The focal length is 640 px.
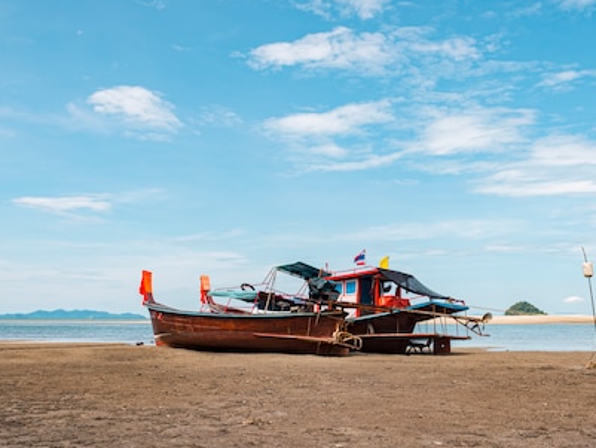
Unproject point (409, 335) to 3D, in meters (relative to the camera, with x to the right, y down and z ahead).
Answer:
(4.59, 4.61, 26.04)

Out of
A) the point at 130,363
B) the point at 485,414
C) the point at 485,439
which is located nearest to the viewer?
the point at 485,439

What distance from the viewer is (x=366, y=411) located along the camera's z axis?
31.3 ft

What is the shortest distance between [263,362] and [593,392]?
33.7ft

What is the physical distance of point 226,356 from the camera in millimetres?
23210

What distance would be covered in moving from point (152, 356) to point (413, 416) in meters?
15.2

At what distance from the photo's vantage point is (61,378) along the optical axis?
14.1m

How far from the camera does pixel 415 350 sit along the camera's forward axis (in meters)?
29.0

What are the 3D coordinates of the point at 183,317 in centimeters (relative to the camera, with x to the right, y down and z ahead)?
(-485, 402, 2734)

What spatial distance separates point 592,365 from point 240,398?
10.6m

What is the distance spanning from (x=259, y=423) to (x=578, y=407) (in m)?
5.12

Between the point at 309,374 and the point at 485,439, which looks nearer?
the point at 485,439

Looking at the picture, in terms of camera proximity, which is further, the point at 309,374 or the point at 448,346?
the point at 448,346

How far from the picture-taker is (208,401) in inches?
419

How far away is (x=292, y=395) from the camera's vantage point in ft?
37.6

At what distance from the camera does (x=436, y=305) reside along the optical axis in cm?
2802

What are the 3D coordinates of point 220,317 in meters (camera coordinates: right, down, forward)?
(-3.10, 3.81, 25.86)

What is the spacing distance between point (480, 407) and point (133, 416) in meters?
5.27

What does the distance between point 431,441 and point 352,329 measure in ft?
67.1

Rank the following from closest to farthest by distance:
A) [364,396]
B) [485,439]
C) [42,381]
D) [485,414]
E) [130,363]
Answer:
[485,439] < [485,414] < [364,396] < [42,381] < [130,363]

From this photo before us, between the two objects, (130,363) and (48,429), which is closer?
(48,429)

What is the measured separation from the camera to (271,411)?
31.3ft

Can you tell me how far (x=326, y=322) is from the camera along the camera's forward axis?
24.4 meters
